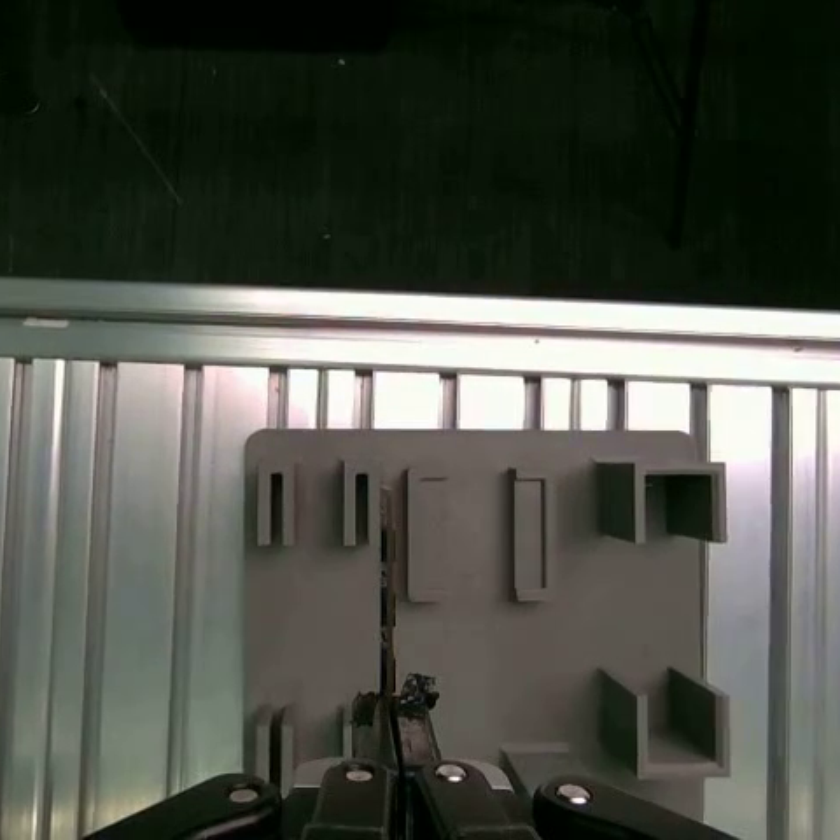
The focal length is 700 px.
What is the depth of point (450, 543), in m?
0.31
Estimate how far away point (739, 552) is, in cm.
32.1
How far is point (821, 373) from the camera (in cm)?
32.6
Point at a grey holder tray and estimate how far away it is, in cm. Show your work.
Pixel: (548, 546)
Edges: (245, 620), (702, 624)
Span in the image = √((702 - 245)² + (624 - 620)²) = 457 px
Real span ≈ 20.8 cm
Distance = focal length · real span / span in the image = 700 · 20.8 / 457 = 31.9 cm
